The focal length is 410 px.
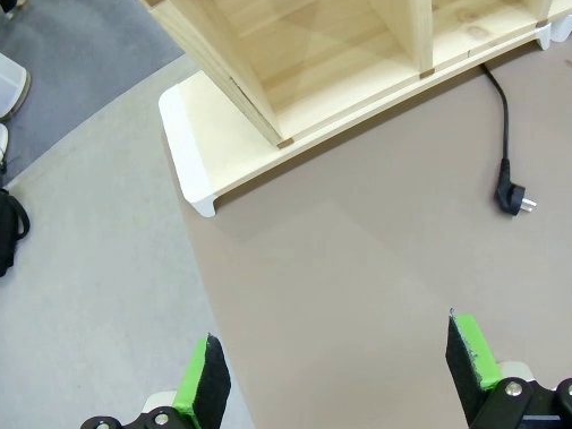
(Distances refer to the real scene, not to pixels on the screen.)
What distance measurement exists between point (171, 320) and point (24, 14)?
2723 millimetres

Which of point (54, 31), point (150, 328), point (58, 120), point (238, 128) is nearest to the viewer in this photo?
point (238, 128)

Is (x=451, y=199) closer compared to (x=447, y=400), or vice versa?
(x=447, y=400)

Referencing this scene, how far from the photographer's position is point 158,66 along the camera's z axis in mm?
1748

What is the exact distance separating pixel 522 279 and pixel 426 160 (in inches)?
7.45

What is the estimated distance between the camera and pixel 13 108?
2106mm

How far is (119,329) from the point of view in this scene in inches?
57.90

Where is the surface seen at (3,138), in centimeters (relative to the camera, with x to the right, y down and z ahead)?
(-168.9, -45.7, 202.6)

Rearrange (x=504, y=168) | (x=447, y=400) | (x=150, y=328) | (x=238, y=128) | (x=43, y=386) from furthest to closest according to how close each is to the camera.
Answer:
(x=43, y=386)
(x=150, y=328)
(x=238, y=128)
(x=504, y=168)
(x=447, y=400)

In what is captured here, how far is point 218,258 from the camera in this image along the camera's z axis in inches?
21.60

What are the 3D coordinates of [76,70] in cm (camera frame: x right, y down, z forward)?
(-115.5, -79.2, 196.6)

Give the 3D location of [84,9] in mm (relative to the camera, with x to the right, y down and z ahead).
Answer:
(-1259, -1276, 2123)

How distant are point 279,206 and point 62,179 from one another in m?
1.635

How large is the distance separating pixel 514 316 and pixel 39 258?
1934mm

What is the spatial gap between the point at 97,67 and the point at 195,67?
659 millimetres

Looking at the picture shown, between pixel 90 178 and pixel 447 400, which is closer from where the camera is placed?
pixel 447 400

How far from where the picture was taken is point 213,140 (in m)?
0.528

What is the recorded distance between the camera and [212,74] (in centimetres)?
33.7

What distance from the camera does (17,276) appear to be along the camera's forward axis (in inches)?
68.38

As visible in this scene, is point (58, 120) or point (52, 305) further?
point (58, 120)

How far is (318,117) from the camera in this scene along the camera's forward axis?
472mm

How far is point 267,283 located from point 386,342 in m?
0.166

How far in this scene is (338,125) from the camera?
1.555 feet
